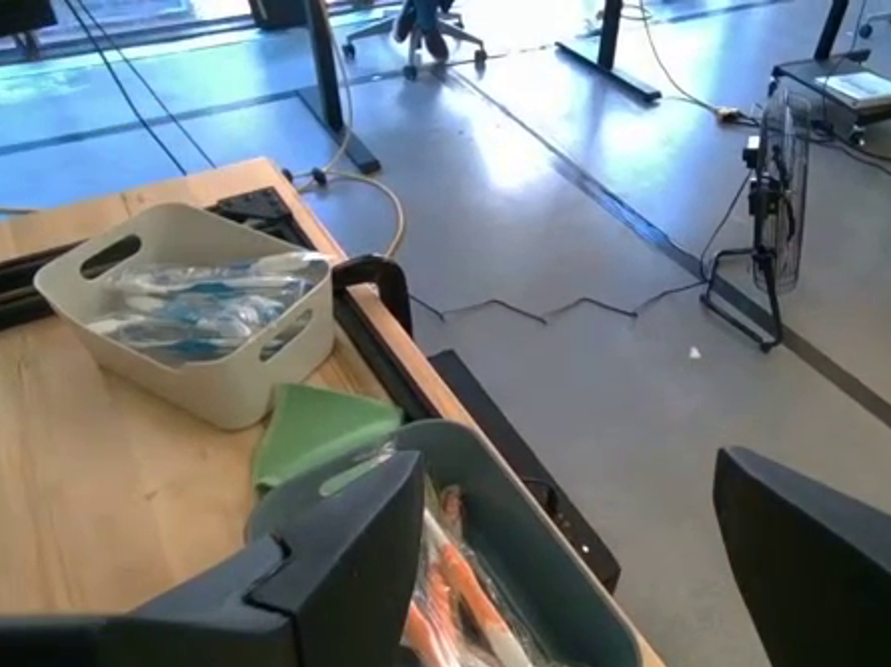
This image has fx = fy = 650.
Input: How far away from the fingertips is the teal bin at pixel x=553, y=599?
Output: 27.9cm
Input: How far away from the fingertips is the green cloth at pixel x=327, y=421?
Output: 40.8cm
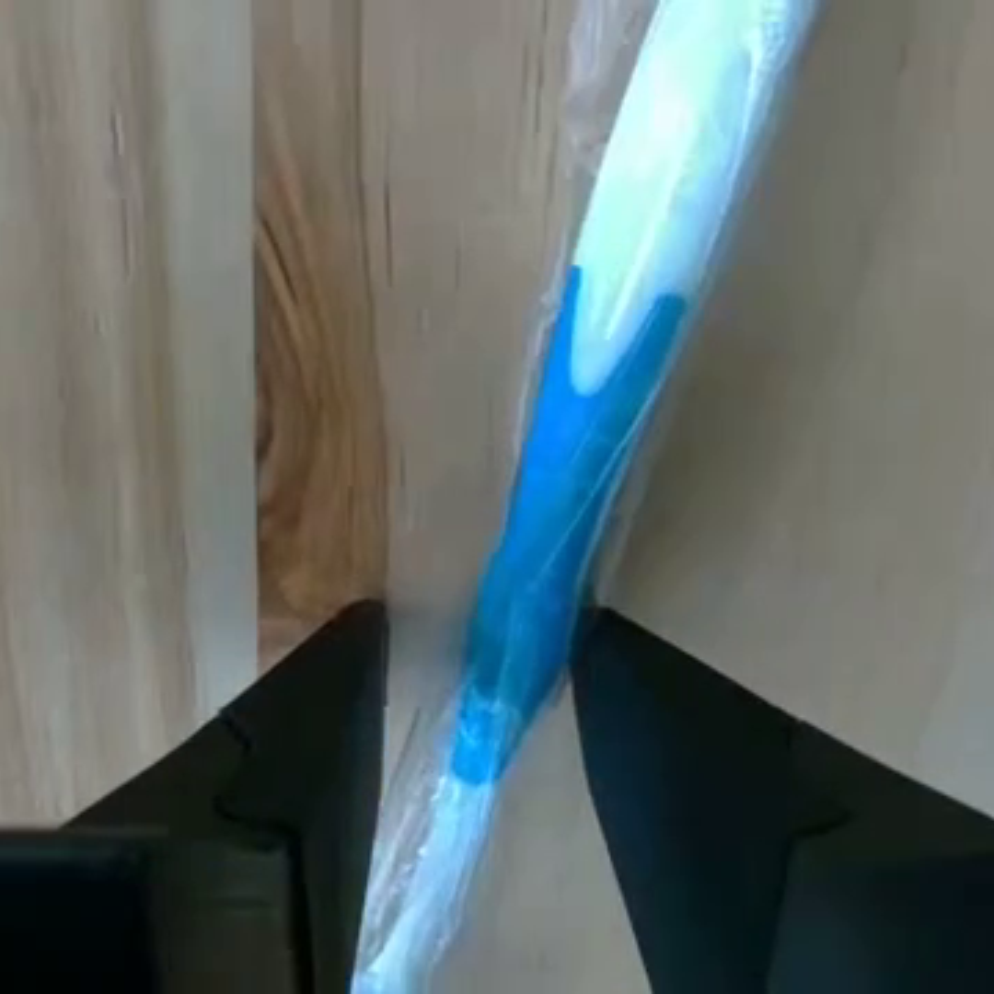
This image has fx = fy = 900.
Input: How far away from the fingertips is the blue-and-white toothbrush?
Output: 7.0cm
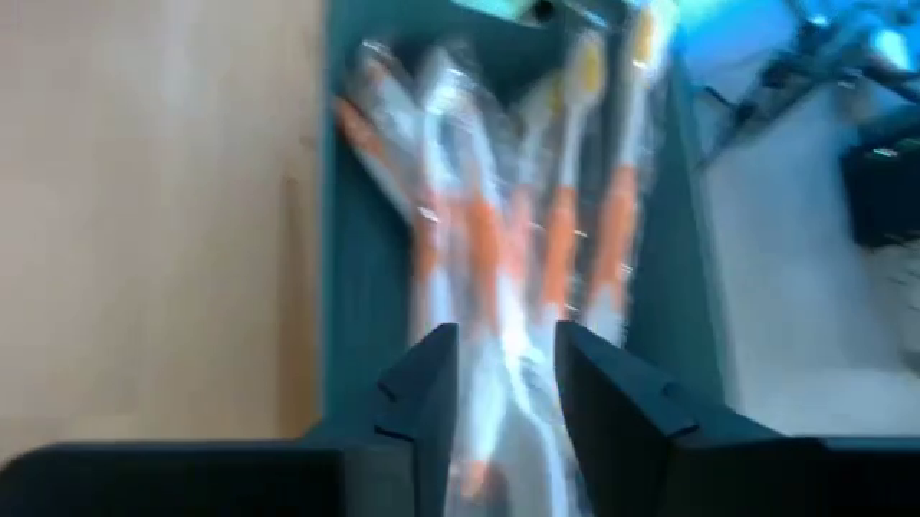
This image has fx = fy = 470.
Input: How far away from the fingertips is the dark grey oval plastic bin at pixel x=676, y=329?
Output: 10.6cm
